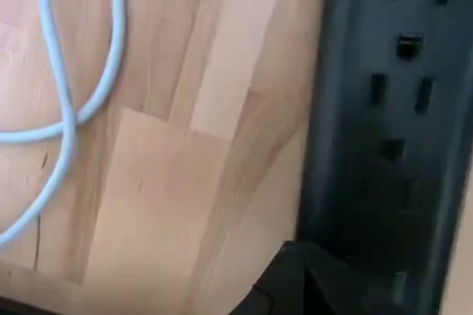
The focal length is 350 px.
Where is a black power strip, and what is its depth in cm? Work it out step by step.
Position in the image: (407, 52)
Opposite edges: (310, 127), (469, 160)
Apparent size = √((469 − 310)² + (160 − 127)²) = 162 px
Physical size ≈ 5.6 cm
Distance from the camera = focal length × physical size ÷ apparent size = 350 × 5.6 ÷ 162 = 12.1 cm
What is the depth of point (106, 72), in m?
0.130
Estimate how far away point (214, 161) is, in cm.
13.9
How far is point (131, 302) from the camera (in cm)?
15.4
